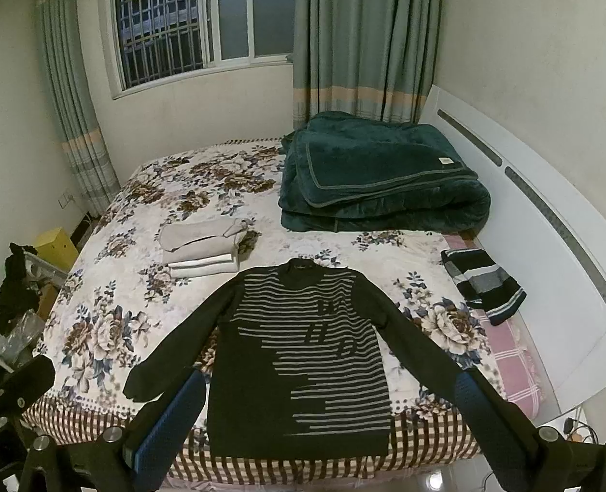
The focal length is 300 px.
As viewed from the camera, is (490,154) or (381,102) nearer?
(490,154)

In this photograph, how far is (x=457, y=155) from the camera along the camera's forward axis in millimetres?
1204

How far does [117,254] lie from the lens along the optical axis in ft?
3.60

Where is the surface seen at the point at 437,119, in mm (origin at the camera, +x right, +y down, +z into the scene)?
(756, -765, 1503)

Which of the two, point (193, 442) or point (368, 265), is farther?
point (368, 265)

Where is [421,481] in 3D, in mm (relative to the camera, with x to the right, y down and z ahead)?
(415, 857, 766)

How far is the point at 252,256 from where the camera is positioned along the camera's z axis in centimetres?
107.3

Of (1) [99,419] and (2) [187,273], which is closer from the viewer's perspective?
(1) [99,419]

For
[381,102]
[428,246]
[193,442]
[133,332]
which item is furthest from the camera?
[381,102]

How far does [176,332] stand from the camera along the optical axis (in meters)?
0.81

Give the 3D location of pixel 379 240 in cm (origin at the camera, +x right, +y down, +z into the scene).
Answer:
(28.9, -2.3, 110.2)

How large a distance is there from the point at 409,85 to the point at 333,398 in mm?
1785

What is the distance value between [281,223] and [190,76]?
1347mm

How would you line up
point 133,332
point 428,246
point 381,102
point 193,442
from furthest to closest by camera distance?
point 381,102 → point 428,246 → point 133,332 → point 193,442

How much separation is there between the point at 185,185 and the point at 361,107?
1182 mm

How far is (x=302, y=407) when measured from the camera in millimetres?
642

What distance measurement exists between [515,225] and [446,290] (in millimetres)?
375

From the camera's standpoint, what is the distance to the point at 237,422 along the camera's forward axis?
61.7 centimetres

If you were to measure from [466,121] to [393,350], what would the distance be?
1.17 meters

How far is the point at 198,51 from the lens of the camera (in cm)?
167.7

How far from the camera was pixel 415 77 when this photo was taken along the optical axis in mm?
1566

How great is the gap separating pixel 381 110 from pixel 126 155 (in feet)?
6.24

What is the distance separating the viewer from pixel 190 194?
54.12 inches
